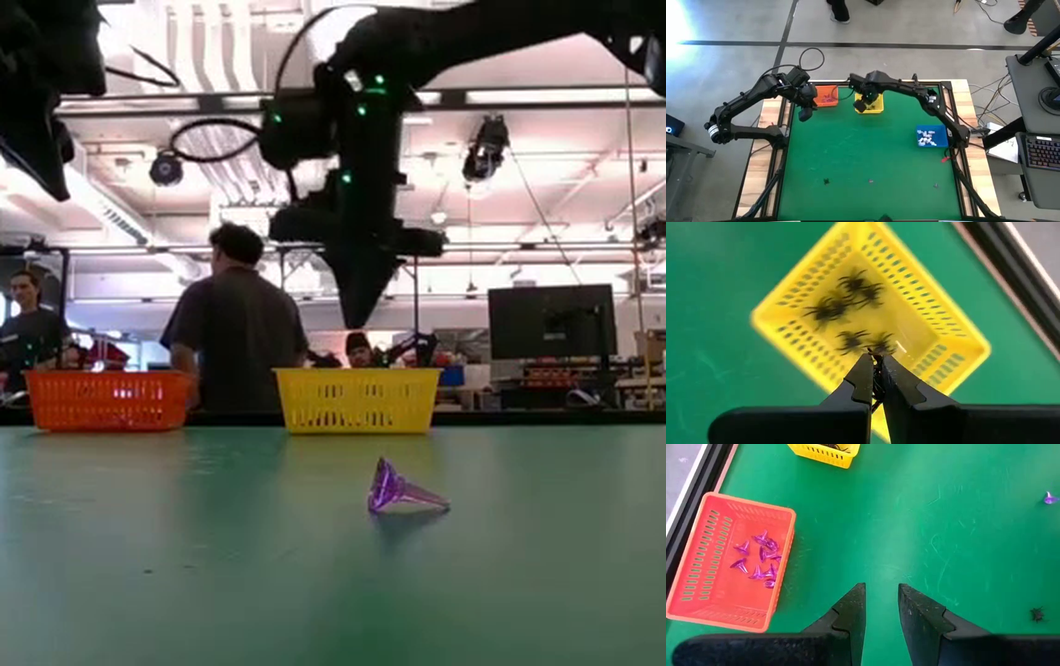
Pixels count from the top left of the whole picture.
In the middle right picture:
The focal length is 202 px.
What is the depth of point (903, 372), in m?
0.08
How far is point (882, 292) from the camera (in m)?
0.20
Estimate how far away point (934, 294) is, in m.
0.16
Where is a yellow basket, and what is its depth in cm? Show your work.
Pixel: (789, 302)
Opposite edges: (802, 259), (944, 393)
Apparent span = sqrt((944 - 802)**2 + (393 - 259)**2) = 195 px
Real span ~ 15.0 cm
Distance = focal length * real span / apparent span = 202 * 15.0 / 195 = 15.5 cm
